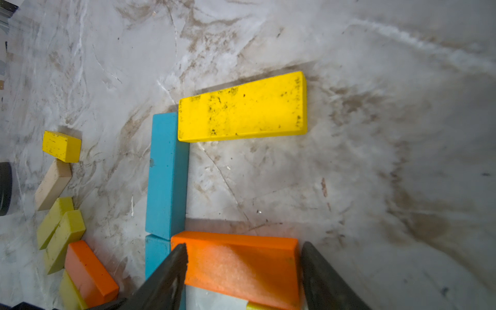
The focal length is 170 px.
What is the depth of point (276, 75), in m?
0.11
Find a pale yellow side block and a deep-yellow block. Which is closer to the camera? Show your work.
Pale yellow side block: at (71, 228), depth ≈ 20.5 cm
Deep-yellow block: at (259, 109), depth ≈ 9.9 cm
Compare the depths: 9.9 < 20.5
Answer: deep-yellow block
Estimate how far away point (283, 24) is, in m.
0.11
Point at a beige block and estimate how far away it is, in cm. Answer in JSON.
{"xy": [54, 183], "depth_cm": 23.6}
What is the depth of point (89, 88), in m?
0.23
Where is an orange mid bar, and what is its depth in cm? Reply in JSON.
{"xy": [245, 267], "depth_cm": 9.8}
